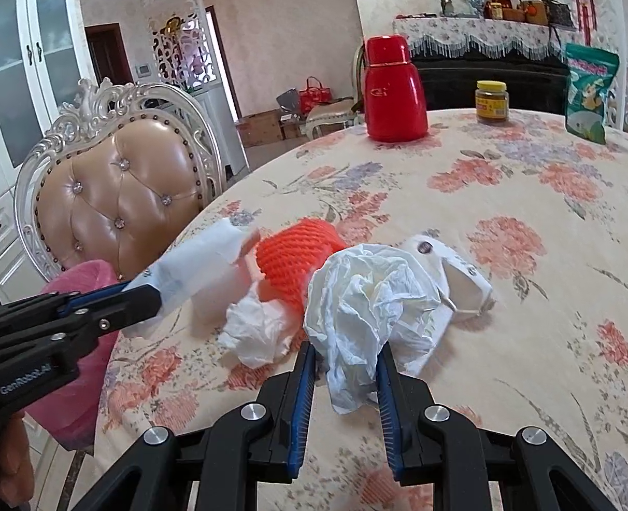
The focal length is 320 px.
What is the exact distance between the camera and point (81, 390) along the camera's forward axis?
27.3 cm

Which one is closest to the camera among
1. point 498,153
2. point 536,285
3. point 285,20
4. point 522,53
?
point 536,285

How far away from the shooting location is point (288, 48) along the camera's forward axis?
134.16 inches

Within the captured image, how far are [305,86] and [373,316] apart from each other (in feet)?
13.725

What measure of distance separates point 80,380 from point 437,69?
2.408 meters

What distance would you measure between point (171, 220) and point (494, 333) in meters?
0.650

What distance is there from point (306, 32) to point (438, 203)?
3921mm

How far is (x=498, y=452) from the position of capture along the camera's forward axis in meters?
0.059

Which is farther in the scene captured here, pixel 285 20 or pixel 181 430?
pixel 285 20

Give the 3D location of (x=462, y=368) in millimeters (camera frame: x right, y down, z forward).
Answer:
(108, 82, 204)

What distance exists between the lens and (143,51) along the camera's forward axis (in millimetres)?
2592

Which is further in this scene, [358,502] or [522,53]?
[522,53]

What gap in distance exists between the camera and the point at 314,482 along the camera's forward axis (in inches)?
6.39

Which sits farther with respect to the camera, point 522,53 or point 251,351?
point 522,53

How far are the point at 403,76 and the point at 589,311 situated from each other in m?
0.557

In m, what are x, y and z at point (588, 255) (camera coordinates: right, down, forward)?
(0.299, -0.005, 0.254)

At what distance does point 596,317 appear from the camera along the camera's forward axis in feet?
0.639

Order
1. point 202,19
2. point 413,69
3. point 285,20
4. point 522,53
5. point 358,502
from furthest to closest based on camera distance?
point 285,20
point 202,19
point 522,53
point 413,69
point 358,502

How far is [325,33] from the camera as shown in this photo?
10.564 ft

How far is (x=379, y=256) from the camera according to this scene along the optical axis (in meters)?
0.129

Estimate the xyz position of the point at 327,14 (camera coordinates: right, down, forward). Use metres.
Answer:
(0.080, -2.918, 3.066)

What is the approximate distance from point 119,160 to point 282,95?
11.909 ft

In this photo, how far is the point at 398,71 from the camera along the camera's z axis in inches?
22.08
